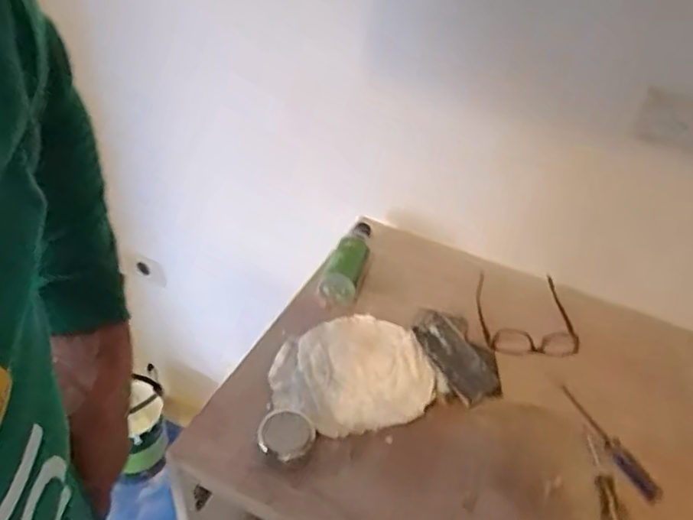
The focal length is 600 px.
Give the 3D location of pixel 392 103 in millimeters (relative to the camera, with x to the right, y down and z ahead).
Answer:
(68, -229, 873)

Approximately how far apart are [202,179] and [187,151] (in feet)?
0.206

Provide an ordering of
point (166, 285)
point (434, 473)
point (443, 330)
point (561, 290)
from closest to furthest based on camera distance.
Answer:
1. point (434, 473)
2. point (443, 330)
3. point (561, 290)
4. point (166, 285)

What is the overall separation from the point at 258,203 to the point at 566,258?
0.554 metres

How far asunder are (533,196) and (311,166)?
37.9cm

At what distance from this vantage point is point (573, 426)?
0.772m

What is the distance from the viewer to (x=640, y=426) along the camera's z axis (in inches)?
30.90

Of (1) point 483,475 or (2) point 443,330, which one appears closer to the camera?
(1) point 483,475

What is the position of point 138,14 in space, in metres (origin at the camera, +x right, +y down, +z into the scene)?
(-0.315, -0.372, 0.901)

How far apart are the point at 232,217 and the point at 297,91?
34.7 cm

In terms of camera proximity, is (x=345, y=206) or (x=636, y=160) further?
(x=345, y=206)

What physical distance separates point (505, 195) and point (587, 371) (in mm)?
283

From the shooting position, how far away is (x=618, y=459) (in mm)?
736

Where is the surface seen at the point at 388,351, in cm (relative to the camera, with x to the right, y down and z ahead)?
(6.0, 12.8, 83.7)

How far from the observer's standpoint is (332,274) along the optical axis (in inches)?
35.82

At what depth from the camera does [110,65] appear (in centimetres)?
101.7

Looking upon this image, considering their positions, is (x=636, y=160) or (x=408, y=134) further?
(x=408, y=134)

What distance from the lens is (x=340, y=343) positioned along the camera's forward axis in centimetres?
81.4

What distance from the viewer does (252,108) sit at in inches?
37.37

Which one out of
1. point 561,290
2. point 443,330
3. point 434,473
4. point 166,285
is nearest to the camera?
point 434,473

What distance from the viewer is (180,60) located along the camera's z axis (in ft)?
3.033

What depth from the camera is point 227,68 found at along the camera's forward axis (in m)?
0.890

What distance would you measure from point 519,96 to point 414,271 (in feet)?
1.355
